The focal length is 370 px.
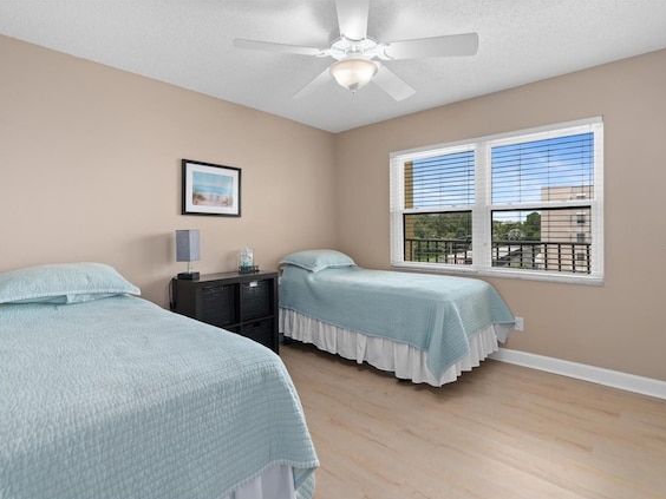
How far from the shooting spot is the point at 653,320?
8.79ft

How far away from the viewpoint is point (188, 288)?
290cm

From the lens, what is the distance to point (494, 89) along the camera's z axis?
10.7 feet

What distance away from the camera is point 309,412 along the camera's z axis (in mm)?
2413

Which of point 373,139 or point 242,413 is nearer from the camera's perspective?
point 242,413

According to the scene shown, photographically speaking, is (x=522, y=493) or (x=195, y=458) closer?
(x=195, y=458)

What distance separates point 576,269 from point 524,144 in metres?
1.18

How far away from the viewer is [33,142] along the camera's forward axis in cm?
247

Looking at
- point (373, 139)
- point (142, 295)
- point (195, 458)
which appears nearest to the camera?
point (195, 458)

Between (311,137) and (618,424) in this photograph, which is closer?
(618,424)

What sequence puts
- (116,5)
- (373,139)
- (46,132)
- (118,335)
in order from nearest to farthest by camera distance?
(118,335), (116,5), (46,132), (373,139)

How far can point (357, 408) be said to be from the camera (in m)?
2.46

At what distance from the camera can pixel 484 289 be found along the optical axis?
3205mm

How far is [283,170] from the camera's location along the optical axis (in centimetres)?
412

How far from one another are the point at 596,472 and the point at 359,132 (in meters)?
3.79

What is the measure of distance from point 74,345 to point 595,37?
3.41m

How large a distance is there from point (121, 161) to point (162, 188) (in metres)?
0.37

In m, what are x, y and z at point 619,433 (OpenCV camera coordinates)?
(1.67, 1.07, 2.15)

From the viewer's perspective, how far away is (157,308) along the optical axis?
2.14 meters

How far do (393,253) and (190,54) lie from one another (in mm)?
2745

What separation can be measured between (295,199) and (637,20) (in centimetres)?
315

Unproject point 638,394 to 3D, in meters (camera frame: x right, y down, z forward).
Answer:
(2.21, 1.05, 2.67)

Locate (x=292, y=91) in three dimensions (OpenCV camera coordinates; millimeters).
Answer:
(-367, -1425, 3288)
